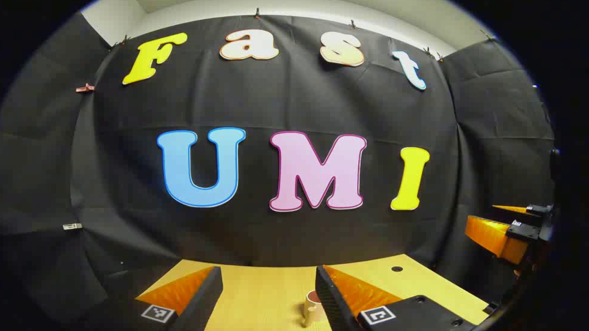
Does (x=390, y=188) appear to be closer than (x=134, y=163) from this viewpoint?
No

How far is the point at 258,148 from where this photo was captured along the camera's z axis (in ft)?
2.115

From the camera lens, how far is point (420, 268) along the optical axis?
59.0cm

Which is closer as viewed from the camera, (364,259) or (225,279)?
(225,279)

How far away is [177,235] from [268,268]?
1.319 ft

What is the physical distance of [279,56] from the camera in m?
0.650

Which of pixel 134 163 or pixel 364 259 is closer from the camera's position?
pixel 134 163

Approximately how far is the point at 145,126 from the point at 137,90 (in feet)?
0.733

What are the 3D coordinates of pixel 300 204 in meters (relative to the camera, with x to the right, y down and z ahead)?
(0.022, 0.155, 0.662)

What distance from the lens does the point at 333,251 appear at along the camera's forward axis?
690mm

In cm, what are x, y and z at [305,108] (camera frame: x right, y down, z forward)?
(4.1, -23.4, 66.7)

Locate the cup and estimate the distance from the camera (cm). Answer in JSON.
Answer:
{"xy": [311, 306], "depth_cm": 34.7}

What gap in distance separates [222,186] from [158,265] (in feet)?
1.647

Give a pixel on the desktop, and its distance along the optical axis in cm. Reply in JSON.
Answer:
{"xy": [260, 299], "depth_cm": 45.8}

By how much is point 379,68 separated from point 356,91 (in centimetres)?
22.3

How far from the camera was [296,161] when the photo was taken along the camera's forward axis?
0.665 meters

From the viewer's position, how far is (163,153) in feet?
1.883

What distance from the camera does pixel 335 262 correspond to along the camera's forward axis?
2.273 feet

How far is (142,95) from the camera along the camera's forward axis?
22.05 inches
